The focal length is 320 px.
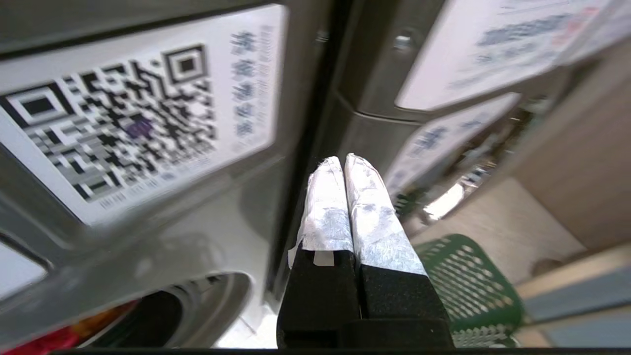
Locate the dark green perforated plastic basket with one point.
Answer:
(463, 291)

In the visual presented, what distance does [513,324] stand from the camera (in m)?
0.683
